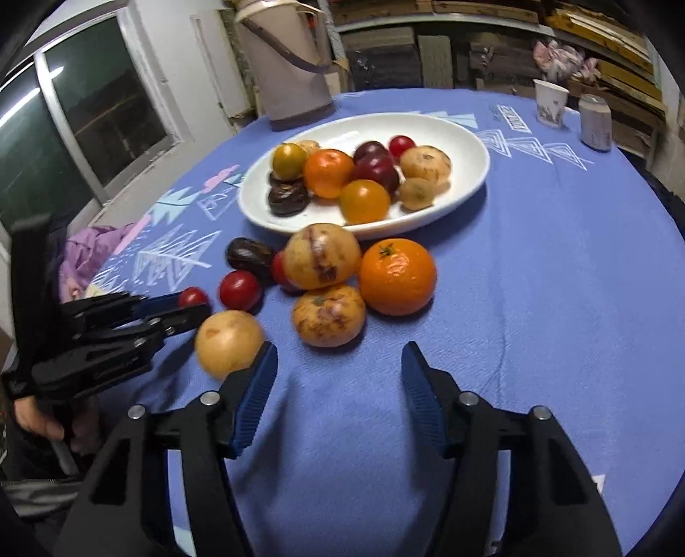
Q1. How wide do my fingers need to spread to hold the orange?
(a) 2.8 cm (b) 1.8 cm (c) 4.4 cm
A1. (c) 4.4 cm

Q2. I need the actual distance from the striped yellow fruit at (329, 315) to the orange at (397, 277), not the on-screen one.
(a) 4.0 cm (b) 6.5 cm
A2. (a) 4.0 cm

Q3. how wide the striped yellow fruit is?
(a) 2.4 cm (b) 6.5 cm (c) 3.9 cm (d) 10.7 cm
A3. (c) 3.9 cm

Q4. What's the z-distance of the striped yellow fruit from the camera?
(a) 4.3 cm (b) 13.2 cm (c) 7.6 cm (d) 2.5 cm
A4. (b) 13.2 cm

